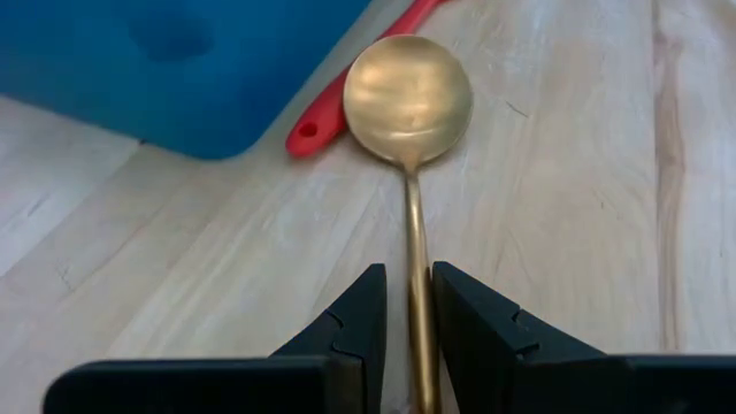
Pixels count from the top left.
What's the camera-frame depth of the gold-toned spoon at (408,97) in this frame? 139 mm
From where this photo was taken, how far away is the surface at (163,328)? 105 mm
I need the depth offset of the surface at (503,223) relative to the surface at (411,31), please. -67 mm
